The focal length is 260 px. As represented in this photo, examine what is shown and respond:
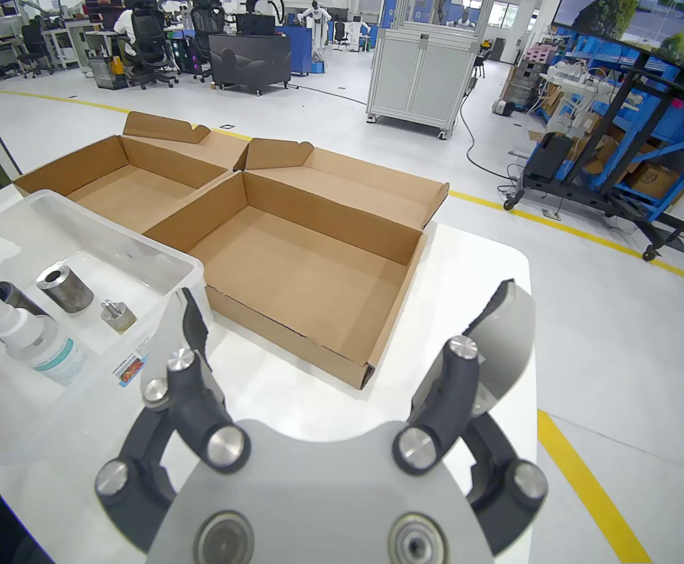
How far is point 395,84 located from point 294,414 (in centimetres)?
327.3

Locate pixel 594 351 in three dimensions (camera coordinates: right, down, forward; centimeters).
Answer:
(113.1, 34.9, 99.6)

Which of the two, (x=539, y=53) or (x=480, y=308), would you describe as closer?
(x=480, y=308)

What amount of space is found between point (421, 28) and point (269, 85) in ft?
7.165

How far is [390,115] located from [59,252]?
321.2cm

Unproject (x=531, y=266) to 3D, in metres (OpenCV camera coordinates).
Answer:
(1.099, -0.023, 1.343)

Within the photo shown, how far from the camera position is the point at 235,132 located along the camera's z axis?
240.1 cm

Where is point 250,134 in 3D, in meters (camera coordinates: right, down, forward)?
(-0.757, -1.269, 2.369)

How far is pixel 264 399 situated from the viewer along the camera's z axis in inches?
10.47

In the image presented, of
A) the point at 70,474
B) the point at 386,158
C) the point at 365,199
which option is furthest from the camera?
the point at 386,158

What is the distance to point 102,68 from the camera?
3.227 meters

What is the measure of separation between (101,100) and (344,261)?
430.6cm

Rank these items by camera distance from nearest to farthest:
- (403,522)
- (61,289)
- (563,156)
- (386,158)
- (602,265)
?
(403,522)
(61,289)
(602,265)
(563,156)
(386,158)

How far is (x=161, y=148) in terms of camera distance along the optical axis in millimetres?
486

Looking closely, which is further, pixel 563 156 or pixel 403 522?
pixel 563 156

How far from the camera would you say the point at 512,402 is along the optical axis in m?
0.269

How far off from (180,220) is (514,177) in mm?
2600

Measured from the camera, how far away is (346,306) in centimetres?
34.7

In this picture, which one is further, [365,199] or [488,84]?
[488,84]

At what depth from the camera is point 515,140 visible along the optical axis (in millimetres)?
2802

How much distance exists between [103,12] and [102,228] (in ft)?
17.143

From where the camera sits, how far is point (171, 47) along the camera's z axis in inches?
149.58

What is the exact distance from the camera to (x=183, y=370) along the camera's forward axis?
0.256 ft
